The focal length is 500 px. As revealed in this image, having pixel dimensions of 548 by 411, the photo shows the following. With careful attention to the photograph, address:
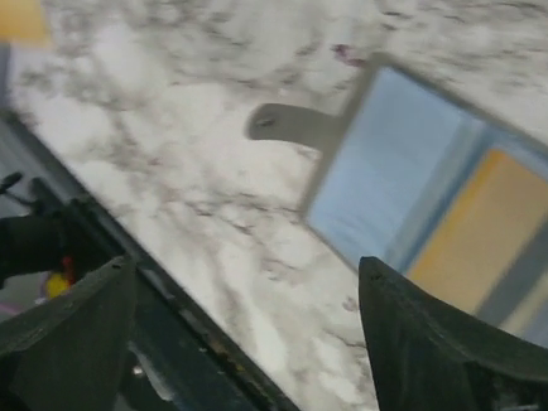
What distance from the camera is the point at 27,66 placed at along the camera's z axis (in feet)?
1.968

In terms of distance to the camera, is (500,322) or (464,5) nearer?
(500,322)

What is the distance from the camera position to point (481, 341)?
82mm

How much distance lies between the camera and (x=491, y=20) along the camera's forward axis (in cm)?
21.3

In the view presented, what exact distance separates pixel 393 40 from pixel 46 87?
455mm

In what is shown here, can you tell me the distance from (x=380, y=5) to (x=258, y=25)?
9.0cm

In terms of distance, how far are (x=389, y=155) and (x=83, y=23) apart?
1.241 feet

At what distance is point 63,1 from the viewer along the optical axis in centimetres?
51.3

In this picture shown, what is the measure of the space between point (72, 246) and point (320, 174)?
34.8 centimetres

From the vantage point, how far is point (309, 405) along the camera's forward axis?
30.7 centimetres

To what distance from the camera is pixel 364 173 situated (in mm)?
252

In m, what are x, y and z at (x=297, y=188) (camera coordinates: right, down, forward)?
(0.014, -0.010, 0.301)

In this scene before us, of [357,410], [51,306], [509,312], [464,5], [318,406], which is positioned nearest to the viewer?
[51,306]

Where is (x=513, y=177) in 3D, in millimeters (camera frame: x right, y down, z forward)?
(93, -11, 194)

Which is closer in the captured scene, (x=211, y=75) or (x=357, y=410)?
(x=357, y=410)

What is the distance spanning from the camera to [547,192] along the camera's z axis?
183mm

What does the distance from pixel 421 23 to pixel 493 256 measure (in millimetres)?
115

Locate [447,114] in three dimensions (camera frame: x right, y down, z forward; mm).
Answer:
(77, -40, 219)

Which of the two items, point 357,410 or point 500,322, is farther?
point 357,410

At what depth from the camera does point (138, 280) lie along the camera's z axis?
44.9cm

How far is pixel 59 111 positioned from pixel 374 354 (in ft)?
1.663

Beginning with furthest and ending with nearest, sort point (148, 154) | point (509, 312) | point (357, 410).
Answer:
point (148, 154) → point (357, 410) → point (509, 312)

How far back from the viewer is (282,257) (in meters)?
0.314
